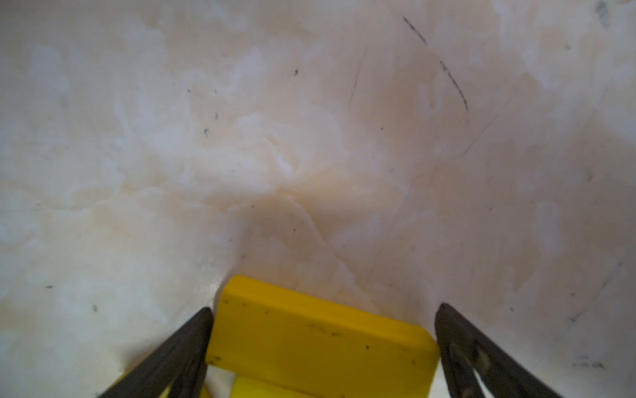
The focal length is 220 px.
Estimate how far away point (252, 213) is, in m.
0.102
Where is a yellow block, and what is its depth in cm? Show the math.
Pixel: (292, 340)
Endpoints: (215, 318), (431, 380)
Size in pixels = sqrt((431 - 215)^2 + (380 - 318)^2) = 225 px
Real size: about 8.7 cm
Depth = focal length * real size / size in pixels = 220 * 8.7 / 225 = 8.5 cm
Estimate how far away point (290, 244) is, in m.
0.103
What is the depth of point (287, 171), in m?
0.102
